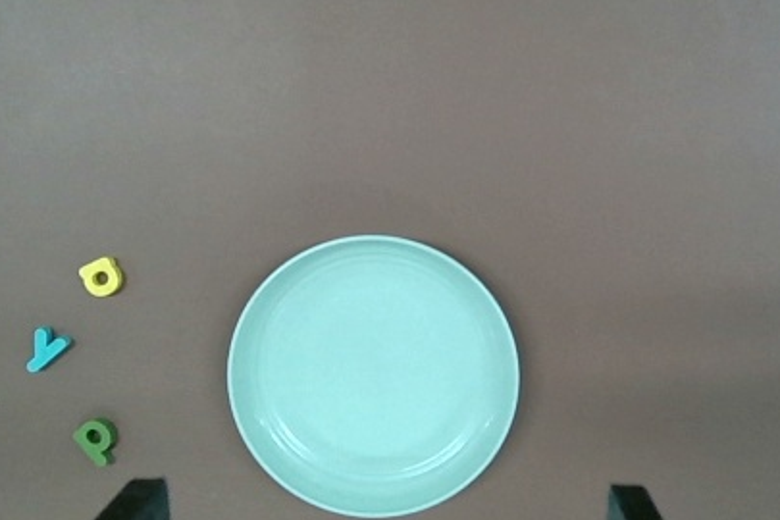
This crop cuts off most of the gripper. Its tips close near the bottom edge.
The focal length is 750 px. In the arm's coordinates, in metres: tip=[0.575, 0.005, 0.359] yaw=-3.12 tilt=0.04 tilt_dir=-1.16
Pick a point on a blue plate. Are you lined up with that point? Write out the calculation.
Blue plate: pixel (372, 351)
Where the gripper would land: (430, 275)
Error right in the picture ≈ -0.041 m
Error up in the picture ≈ -0.055 m
Picture right, in the arm's axes = (cos(yaw), sin(yaw)) = (cos(-3.12), sin(-3.12)) = (-1.000, -0.022)
Picture up, in the arm's axes = (-sin(yaw), cos(yaw)) = (0.022, -1.000)
Move = error right · picture right + error up · picture up = -0.041 · (-1.000, -0.022) + (-0.055) · (0.022, -1.000) = (0.040, 0.056) m
Goal = tip + move = (0.575, 0.005) + (0.040, 0.056) = (0.615, 0.061) m
Distance to move = √(0.040² + 0.056²) = 0.069 m
Lined up (within 0.02 m)? 0.069 ≥ 0.02, so no
